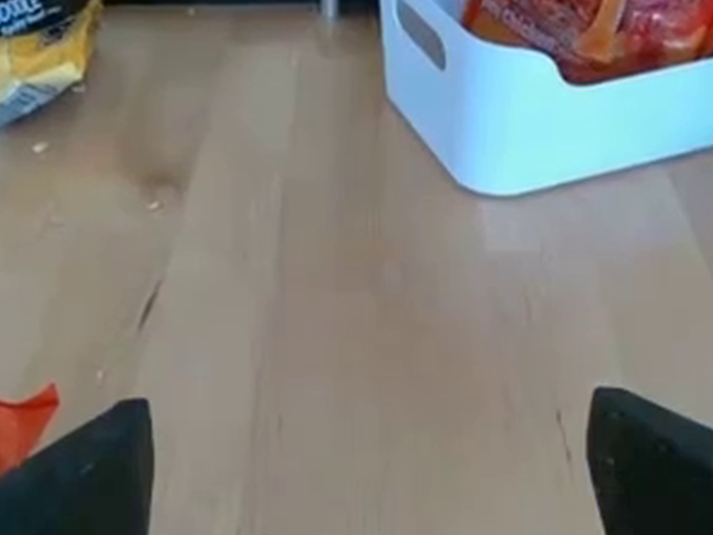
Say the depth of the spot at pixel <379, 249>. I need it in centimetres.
The camera is 35.4 cm from the spot at pixel <379, 249>.

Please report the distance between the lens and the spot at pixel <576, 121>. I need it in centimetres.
It's roughly 36.3 cm from the lens.

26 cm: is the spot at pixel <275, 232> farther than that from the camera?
Yes.

